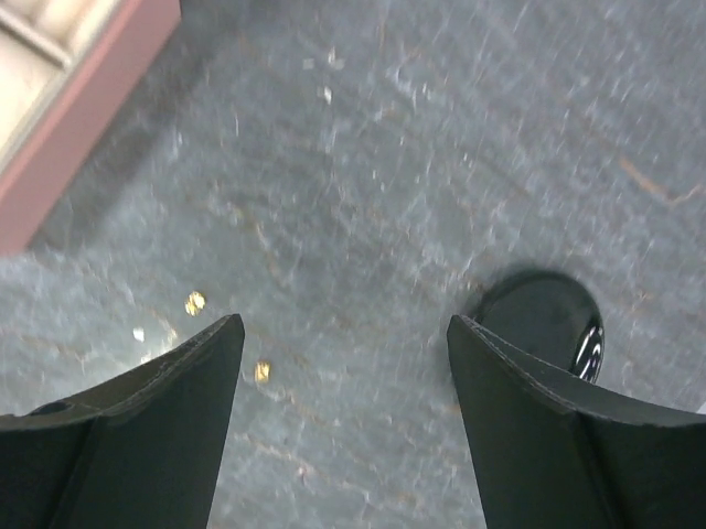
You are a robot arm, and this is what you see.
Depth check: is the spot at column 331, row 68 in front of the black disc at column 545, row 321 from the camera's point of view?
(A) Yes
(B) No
(A) Yes
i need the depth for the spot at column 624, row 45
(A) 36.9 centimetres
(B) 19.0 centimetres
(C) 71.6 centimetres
(A) 36.9 centimetres
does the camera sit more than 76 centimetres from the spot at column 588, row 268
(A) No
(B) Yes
(A) No
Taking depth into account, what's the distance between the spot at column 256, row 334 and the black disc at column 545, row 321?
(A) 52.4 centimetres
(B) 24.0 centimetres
(B) 24.0 centimetres
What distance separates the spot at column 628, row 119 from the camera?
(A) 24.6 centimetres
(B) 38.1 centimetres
(B) 38.1 centimetres
